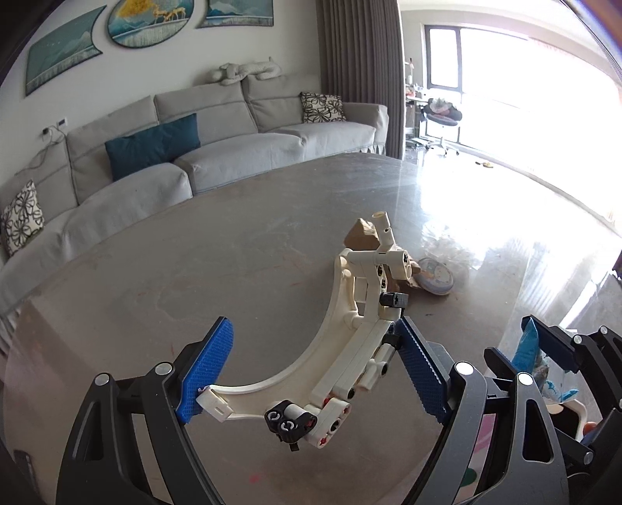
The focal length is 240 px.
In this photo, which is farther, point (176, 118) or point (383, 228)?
point (176, 118)

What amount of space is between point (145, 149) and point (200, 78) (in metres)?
0.866

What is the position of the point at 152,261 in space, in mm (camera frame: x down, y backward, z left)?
(0, -364, 288)

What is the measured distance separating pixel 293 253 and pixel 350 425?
0.816 feet

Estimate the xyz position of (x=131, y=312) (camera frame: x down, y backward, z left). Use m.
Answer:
(0.074, -0.268, 0.261)

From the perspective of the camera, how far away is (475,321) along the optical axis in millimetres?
233

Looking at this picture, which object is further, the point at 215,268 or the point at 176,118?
the point at 176,118

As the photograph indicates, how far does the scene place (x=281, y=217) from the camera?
1.471 ft

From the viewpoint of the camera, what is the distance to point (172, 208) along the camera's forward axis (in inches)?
21.31

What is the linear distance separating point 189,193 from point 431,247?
1.145 m

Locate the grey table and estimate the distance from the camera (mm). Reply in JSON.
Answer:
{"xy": [156, 280], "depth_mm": 324}

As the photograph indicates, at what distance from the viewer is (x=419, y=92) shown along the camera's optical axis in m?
2.557

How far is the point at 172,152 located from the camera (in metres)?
1.237

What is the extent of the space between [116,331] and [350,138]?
1803 millimetres

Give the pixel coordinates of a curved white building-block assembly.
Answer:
[350,330]

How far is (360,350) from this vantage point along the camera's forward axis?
10.1 centimetres

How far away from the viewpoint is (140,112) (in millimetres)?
1111

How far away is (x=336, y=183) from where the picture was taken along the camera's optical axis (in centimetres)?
57.9

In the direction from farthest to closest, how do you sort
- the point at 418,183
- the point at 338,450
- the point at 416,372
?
the point at 418,183, the point at 338,450, the point at 416,372
